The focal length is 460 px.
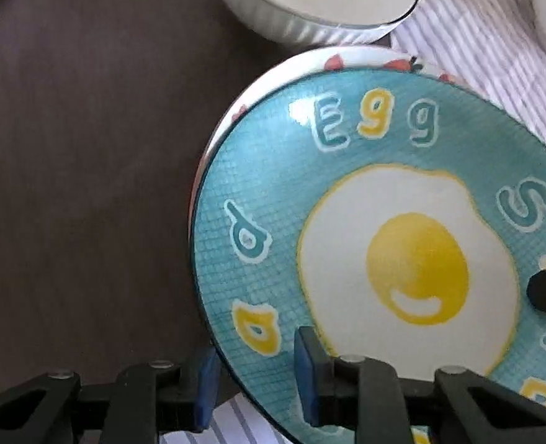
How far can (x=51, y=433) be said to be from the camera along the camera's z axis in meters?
0.068

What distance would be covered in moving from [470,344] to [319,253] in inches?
3.18

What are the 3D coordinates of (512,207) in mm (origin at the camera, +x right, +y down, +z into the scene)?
(123, -8, 216)

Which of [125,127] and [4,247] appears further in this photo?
[125,127]

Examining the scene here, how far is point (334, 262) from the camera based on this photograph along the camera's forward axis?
0.651 ft

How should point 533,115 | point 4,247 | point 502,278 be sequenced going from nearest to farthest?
point 4,247 < point 502,278 < point 533,115

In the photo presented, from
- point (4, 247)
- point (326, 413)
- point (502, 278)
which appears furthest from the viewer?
point (502, 278)

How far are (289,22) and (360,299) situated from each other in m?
0.128

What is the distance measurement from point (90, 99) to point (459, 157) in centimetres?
18.9

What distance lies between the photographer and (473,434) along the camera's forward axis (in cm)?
6.8

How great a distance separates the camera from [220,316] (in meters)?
0.155

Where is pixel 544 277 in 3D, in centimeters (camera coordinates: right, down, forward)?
(12.6, 2.4, 18.7)

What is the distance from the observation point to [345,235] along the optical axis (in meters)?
0.204

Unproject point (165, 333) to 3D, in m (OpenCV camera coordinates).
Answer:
(-0.047, 0.049, 0.196)

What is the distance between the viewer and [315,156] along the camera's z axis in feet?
0.678

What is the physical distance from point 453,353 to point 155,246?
141 mm

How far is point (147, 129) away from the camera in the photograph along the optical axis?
0.716ft

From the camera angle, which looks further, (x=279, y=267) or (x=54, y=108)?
(x=54, y=108)

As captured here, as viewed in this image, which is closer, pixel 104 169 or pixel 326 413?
pixel 326 413

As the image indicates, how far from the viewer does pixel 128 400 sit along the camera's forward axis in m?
0.081

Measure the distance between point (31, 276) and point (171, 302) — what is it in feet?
0.213

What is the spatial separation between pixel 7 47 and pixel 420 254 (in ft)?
0.780

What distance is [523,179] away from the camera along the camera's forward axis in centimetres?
21.6
